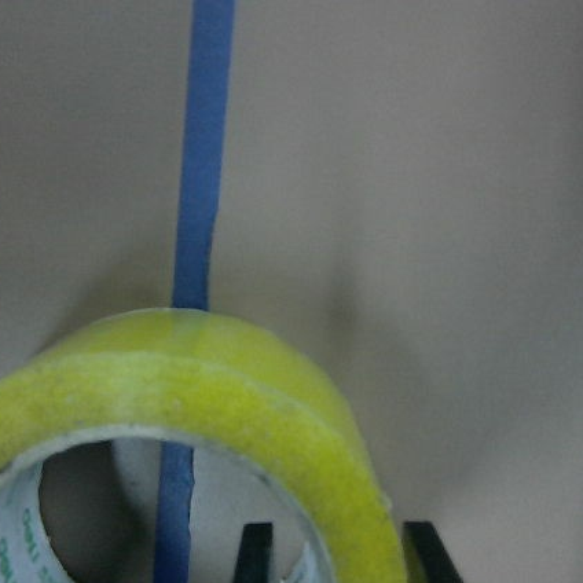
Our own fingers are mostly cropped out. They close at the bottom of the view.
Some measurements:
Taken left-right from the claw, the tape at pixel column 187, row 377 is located 3.1cm to the left.
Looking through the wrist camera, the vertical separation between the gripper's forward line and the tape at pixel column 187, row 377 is 5.3cm up.
